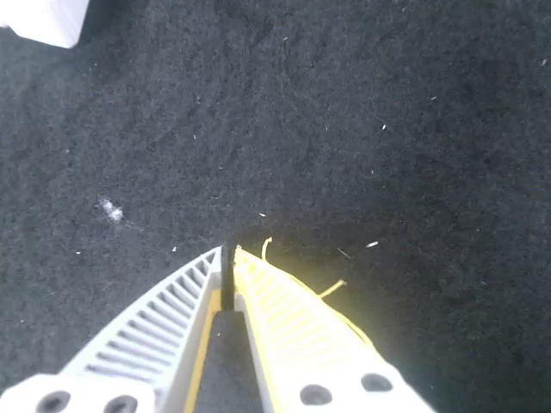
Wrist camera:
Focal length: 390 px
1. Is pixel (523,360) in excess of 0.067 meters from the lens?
yes
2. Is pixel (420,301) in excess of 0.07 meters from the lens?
yes
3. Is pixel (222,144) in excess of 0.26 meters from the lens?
no
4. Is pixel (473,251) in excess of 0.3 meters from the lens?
no
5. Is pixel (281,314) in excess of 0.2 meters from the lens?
no
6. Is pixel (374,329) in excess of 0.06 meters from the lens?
yes
